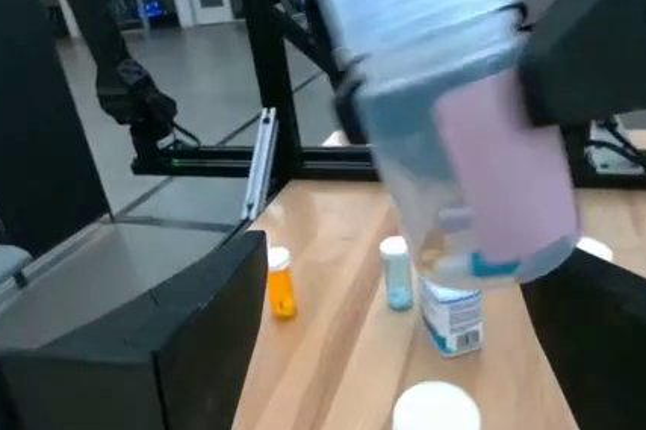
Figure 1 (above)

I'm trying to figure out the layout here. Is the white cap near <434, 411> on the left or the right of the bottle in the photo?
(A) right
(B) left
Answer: A
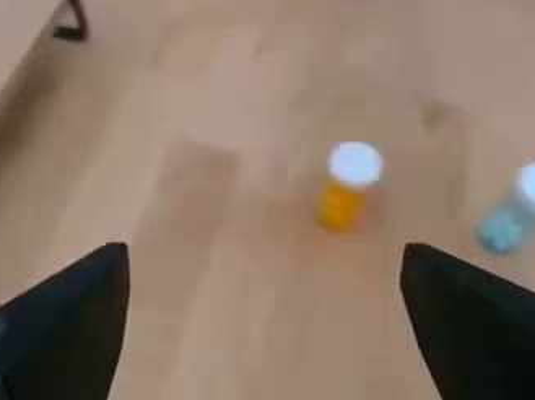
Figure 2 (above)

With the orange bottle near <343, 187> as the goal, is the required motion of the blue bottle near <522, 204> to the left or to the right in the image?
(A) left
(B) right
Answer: A
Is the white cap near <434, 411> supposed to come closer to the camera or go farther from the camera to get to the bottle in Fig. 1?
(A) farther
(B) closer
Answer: A
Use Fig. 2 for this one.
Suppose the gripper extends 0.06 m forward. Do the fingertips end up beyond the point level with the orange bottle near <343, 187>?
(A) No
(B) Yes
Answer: A
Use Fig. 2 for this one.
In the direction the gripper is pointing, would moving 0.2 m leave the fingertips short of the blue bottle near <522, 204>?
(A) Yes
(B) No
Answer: B
